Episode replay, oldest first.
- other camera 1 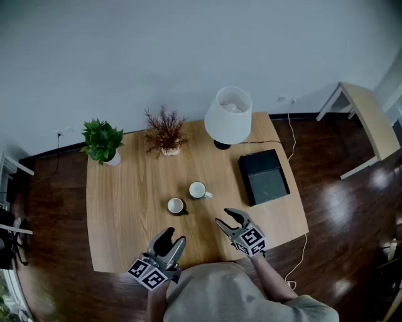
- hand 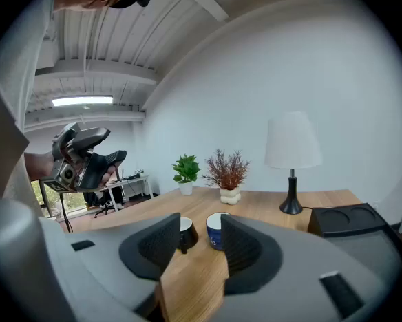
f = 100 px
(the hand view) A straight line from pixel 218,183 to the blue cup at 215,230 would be 30.6 cm long.
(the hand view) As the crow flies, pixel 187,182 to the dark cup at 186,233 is 47.2 cm.
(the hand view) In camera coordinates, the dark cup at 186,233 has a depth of 26.3 cm.
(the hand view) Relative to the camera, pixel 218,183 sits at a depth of 52.5 cm.
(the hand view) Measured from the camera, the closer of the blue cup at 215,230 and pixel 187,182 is the blue cup at 215,230.
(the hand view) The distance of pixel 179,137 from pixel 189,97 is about 66.6 cm.
